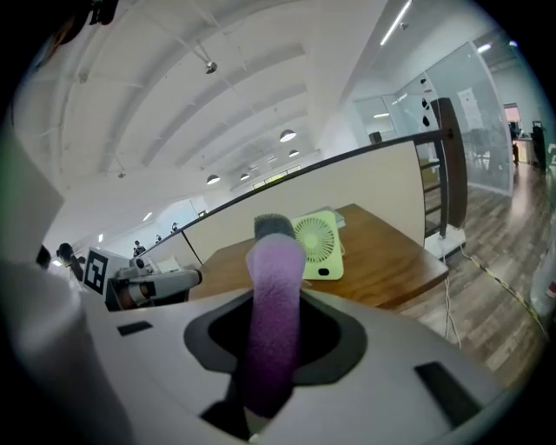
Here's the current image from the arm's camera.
the surface at (353, 197) depth estimate: 680 millimeters
true distance the surface at (186, 262) to the surface at (241, 295): 1383 millimeters
camera-to-surface at (208, 244) distance: 960 millimeters
the surface at (186, 262)-the surface at (202, 115) closer to camera: the surface at (186, 262)
the surface at (354, 296) or the surface at (241, 295) in front: the surface at (241, 295)
camera-to-surface at (165, 156) distance: 3313 millimeters
Euclidean the surface at (353, 197)–the surface at (354, 296): 607 millimeters
